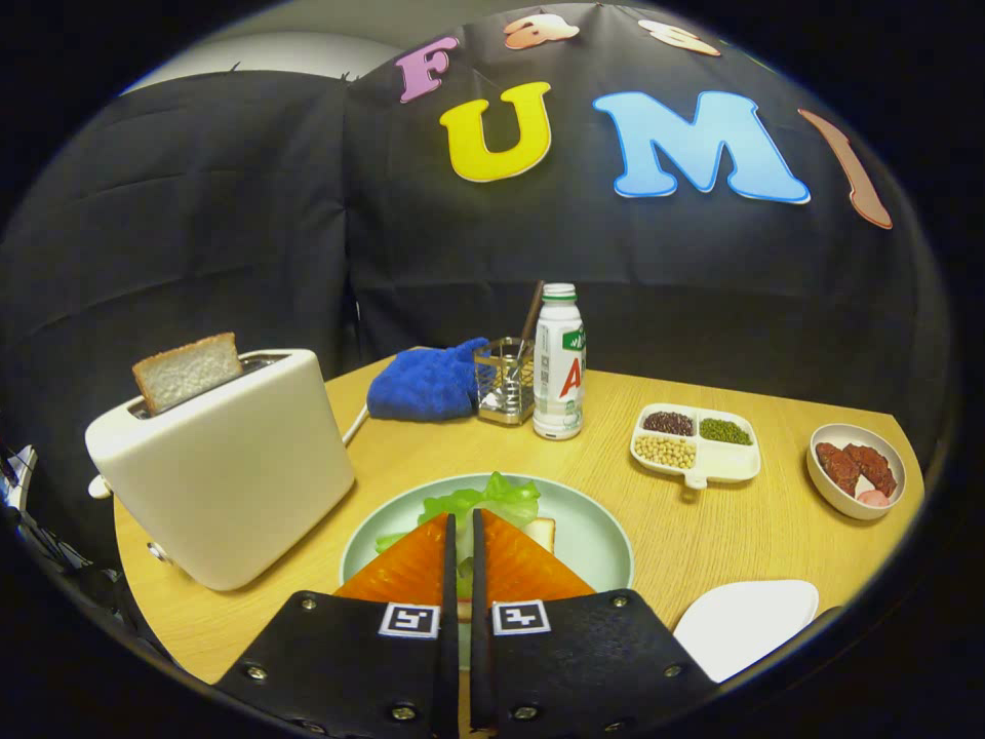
(1) Wiping the photo from its right edge toward its left edge, which gets reached sooner, the white toaster at (232, 482) or the bottle at (561, 364)? Answer in JSON.
Solution: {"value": "the bottle"}
(2) If the white toaster at (232, 482) gets picked up only if it is not farther from the camera than the blue mitt at (429, 382), does the white toaster at (232, 482) get picked up? Answer in JSON.
Solution: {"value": "yes"}
(3) Moving the white toaster at (232, 482) the least distance sideways to touch a side border, which border, left or right, would it touch? Answer in JSON.
Solution: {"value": "left"}
(4) Suppose the wrist-camera picture is spun 180 degrees. Of the white toaster at (232, 482) or the bottle at (561, 364), which ends up closer to the image's bottom? Answer in JSON.
Solution: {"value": "the bottle"}
(5) Tracing a straight line with your finger from the bottle at (561, 364) toward the bread slice at (188, 370), do you move left or right? Answer in JSON.
Solution: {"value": "left"}
(6) First claim: the blue mitt at (429, 382) is nearer the camera than the bread slice at (188, 370). Second claim: the bread slice at (188, 370) is nearer the camera than the blue mitt at (429, 382). Which is false, the second claim or the first claim? Answer in JSON.
Solution: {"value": "the first claim"}
